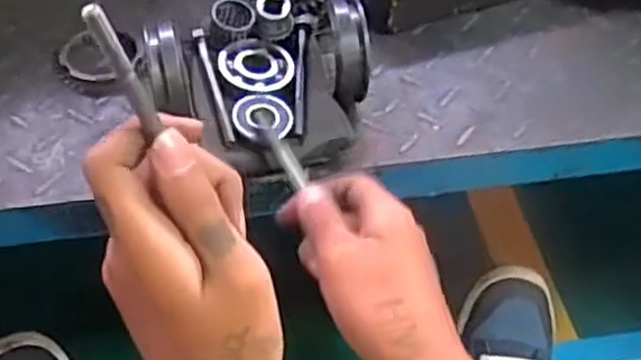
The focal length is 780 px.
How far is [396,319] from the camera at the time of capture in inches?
15.25

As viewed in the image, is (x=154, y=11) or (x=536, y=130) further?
(x=154, y=11)

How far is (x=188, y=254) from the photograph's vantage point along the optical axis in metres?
0.32

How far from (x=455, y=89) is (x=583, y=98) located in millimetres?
91

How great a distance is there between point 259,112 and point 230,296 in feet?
0.68

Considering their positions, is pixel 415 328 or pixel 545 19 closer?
pixel 415 328

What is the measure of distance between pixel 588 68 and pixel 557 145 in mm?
83

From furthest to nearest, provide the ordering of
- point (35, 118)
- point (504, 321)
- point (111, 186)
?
point (504, 321)
point (35, 118)
point (111, 186)

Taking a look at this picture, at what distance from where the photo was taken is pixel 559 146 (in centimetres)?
54.3

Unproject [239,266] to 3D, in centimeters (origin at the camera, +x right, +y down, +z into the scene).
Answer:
(-3.4, 3.6, 32.3)

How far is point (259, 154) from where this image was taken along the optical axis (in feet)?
1.65

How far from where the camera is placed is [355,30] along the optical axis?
503mm

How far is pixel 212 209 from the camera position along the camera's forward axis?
32.2 cm

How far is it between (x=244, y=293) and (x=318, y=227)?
118 millimetres

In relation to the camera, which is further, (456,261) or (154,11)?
(456,261)

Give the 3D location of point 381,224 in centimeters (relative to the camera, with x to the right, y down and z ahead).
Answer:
(3.3, 2.5, 42.6)

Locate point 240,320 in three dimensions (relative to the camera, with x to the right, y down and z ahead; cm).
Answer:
(-3.3, 5.9, 32.2)

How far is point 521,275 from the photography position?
860mm

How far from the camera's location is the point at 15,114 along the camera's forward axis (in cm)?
53.2

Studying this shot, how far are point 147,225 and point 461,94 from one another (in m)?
0.32

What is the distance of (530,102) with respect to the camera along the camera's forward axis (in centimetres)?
56.4

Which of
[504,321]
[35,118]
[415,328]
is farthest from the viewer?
[504,321]

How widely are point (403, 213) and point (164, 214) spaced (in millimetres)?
161
